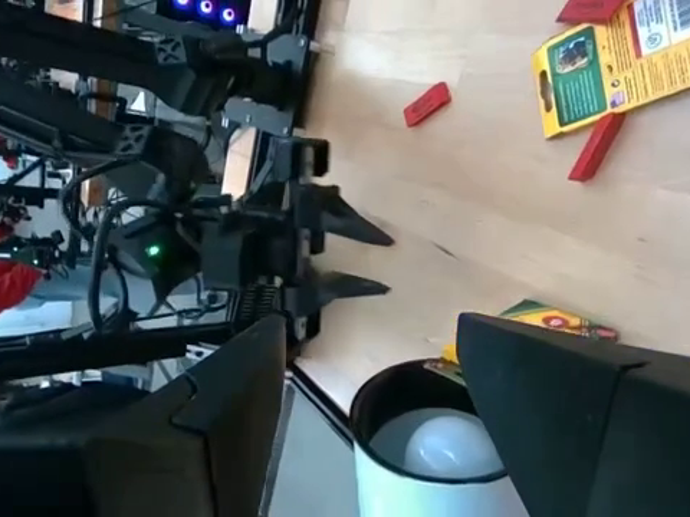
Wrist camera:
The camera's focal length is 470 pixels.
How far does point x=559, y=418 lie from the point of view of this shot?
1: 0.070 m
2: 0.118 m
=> 1
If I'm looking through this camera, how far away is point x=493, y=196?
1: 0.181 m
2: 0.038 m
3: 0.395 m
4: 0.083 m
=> 3
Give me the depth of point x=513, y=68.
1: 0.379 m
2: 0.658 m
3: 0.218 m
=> 1
